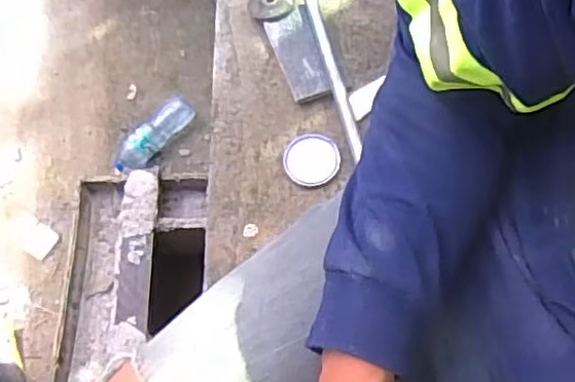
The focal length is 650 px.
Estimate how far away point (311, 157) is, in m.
1.071
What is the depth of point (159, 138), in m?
1.810
